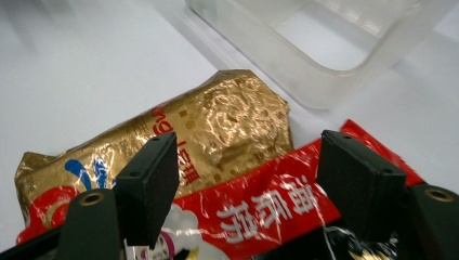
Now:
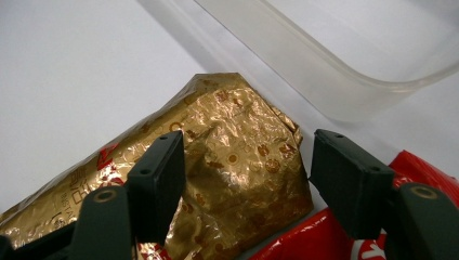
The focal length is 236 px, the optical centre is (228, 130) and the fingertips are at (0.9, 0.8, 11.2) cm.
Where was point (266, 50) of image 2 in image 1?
[266, 62]
